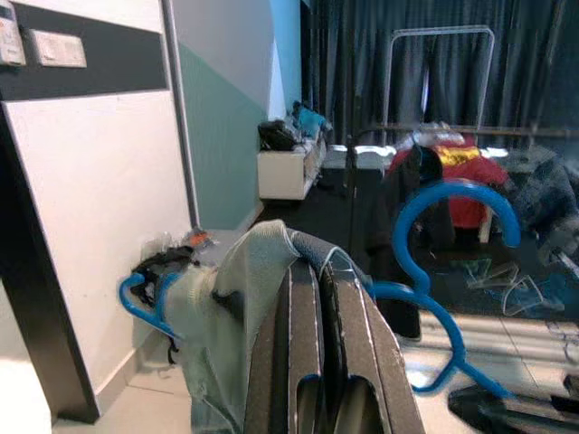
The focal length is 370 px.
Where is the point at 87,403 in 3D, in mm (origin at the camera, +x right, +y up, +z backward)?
(-595, -548, -1063)

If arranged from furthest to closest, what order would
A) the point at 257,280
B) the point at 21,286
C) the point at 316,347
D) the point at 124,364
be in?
1. the point at 124,364
2. the point at 21,286
3. the point at 257,280
4. the point at 316,347

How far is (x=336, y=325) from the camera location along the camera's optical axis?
0.076 meters

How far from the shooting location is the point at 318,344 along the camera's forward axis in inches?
2.79

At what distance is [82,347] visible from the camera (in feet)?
3.436

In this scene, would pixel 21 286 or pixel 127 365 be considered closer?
pixel 21 286

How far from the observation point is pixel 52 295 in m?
0.957

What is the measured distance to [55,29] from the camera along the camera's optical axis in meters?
0.922

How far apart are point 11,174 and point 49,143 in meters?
0.115

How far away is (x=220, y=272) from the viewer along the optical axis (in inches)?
5.23

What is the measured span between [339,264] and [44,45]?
1096mm

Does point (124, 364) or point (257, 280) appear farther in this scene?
point (124, 364)

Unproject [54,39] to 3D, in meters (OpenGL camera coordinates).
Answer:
(-0.596, 0.444, -0.920)

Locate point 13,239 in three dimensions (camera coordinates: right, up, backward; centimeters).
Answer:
(-69.7, -5.9, -91.4)

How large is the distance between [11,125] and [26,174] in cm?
11.6

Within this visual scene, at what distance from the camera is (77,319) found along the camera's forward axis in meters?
1.026

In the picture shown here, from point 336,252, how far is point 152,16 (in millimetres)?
1483

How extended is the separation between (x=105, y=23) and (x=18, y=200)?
57.7 cm

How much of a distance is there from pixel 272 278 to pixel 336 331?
3.5 centimetres

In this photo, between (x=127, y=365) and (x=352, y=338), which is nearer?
(x=352, y=338)

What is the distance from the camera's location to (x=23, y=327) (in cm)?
100.2

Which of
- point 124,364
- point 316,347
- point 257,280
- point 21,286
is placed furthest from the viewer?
point 124,364

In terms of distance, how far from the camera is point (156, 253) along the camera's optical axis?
135.0 cm
